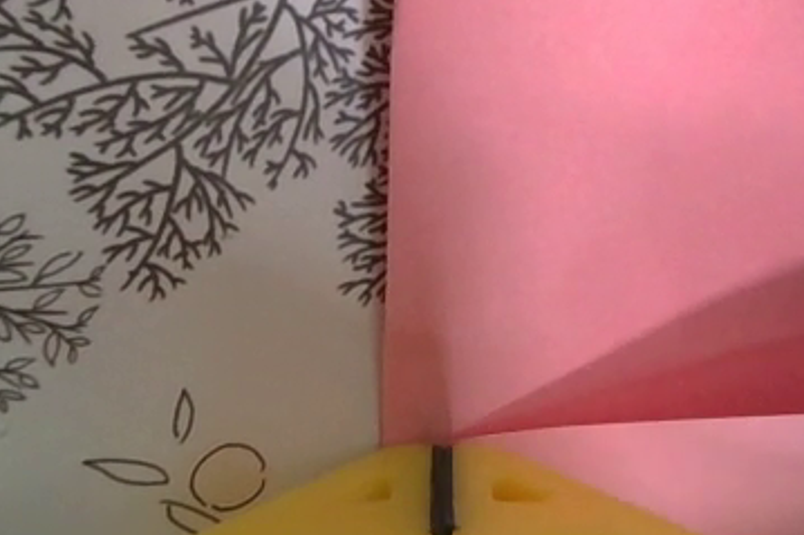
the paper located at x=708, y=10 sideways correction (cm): right by 2.9
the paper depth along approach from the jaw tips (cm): 2.2
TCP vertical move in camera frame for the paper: up
